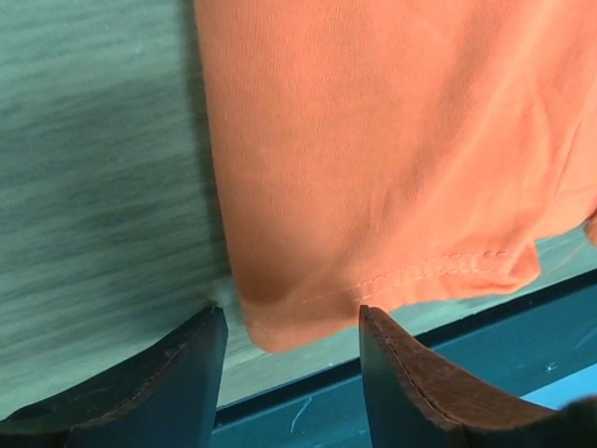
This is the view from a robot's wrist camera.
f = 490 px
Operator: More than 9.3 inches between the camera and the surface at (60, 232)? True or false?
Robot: false
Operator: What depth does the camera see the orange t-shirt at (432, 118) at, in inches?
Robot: 4.8 inches
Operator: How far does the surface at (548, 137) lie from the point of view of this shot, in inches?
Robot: 5.8 inches
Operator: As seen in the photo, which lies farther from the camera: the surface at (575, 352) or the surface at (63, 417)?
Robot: the surface at (575, 352)
